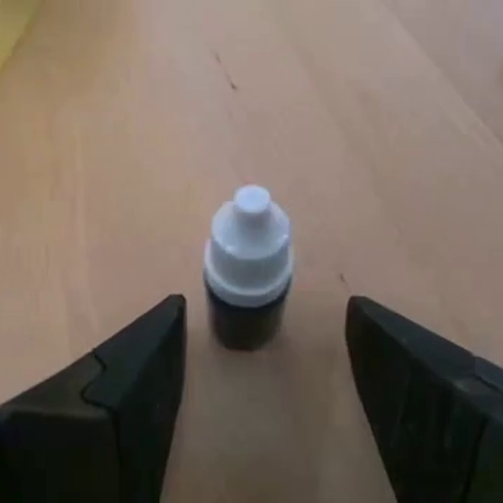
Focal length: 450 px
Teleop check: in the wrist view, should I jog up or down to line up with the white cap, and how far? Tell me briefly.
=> A correction of 2.9 centimetres up.
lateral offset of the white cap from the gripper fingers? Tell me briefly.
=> Looks like 0.7 centimetres to the left.
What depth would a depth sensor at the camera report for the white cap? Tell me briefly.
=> Its depth is about 7.3 centimetres.
